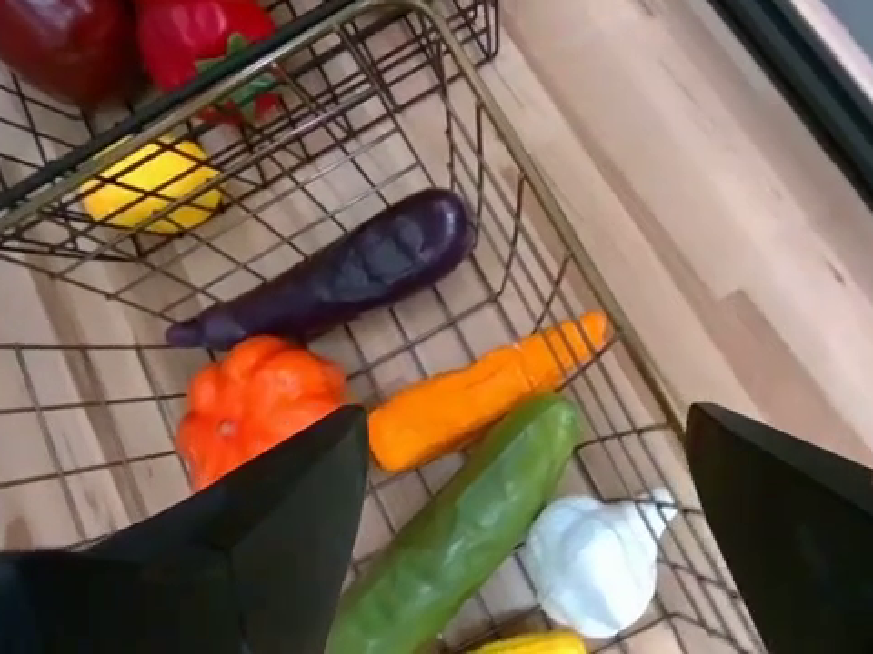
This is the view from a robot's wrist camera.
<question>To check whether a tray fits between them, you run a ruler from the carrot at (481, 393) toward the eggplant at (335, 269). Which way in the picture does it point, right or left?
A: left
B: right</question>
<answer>A</answer>
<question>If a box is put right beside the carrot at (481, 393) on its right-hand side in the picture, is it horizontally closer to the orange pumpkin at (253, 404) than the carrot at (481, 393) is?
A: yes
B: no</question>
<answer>B</answer>
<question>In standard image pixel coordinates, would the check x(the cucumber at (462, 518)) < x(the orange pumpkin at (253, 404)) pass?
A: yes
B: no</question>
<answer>B</answer>
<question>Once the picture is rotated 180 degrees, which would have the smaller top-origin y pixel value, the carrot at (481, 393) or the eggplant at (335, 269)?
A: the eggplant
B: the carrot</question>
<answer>B</answer>
